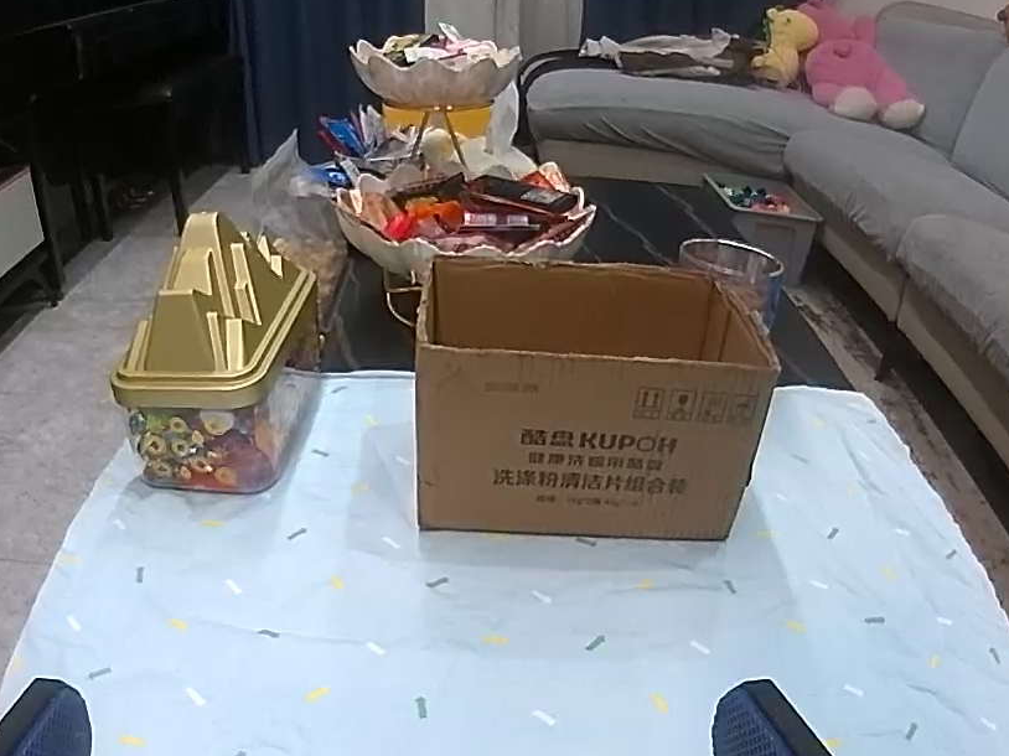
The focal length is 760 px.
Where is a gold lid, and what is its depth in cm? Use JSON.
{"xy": [213, 340], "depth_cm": 52.4}
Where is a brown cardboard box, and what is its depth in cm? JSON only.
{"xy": [579, 395], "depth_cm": 45.9}
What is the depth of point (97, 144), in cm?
196.3
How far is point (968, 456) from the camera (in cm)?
121.6
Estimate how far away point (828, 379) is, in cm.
71.6
